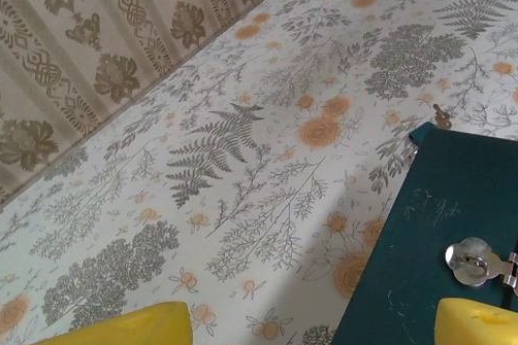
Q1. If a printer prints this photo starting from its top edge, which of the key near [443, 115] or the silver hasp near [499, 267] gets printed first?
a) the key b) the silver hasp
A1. a

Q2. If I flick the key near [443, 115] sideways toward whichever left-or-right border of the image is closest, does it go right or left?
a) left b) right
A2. b

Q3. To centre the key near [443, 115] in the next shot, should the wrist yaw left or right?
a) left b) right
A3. b

